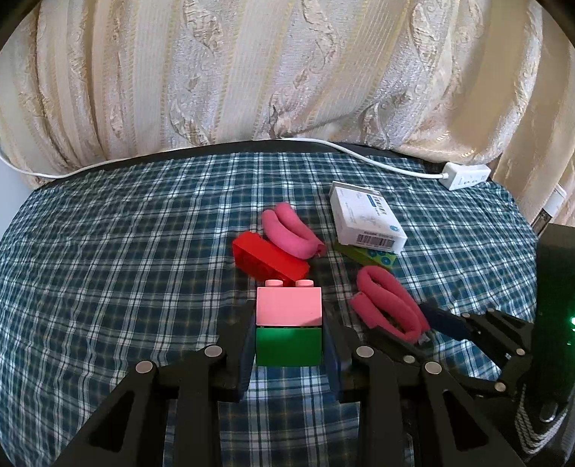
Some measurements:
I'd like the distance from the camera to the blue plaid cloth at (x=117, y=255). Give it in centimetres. 20.5
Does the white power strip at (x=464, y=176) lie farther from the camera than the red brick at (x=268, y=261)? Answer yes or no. yes
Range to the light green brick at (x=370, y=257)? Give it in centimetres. 20.4
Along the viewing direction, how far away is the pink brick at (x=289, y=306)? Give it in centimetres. 10.5
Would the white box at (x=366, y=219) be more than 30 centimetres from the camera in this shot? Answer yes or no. no
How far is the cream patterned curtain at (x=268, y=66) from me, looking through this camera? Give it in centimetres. 28.4
